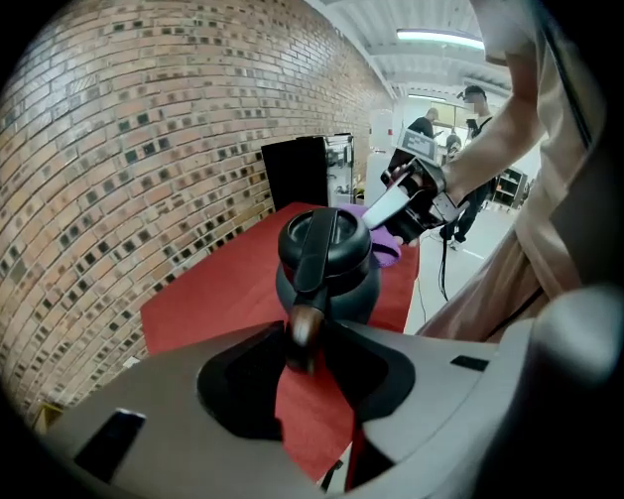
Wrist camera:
Q: Depth estimate for the point at (290, 117), please. Measure in centimetres. A rough figure will do.
A: The camera is 80 cm from the point at (290, 117).
Q: What is the depth value of the point at (208, 202)? Measure in centimetres. A rough figure will do.
A: The point at (208, 202) sits about 61 cm away.
Q: Can you tell how far the point at (361, 198) is from the camera? Measure in centimetres. A rough figure will do.
A: Roughly 183 cm from the viewpoint.
